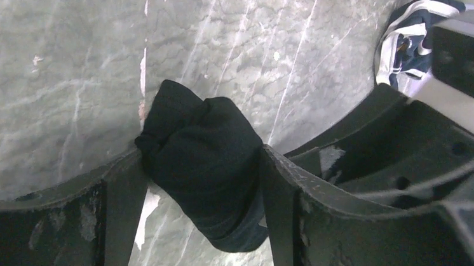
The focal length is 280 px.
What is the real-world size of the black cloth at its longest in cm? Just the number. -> 9.1
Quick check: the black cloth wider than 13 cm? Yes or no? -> No.
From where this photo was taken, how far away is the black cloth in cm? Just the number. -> 14.0
